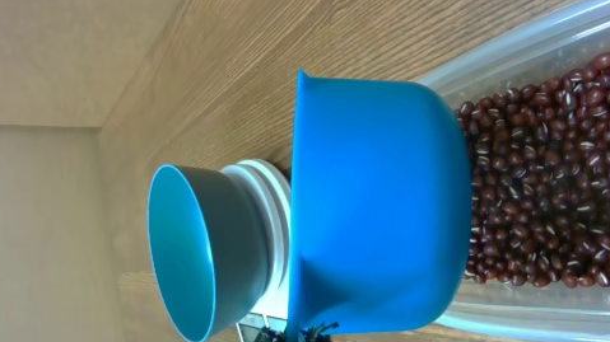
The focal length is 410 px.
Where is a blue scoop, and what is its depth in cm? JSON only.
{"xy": [380, 164], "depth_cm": 9.6}
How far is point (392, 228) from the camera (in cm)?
9.5
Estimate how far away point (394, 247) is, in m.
0.10
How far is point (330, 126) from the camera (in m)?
0.10
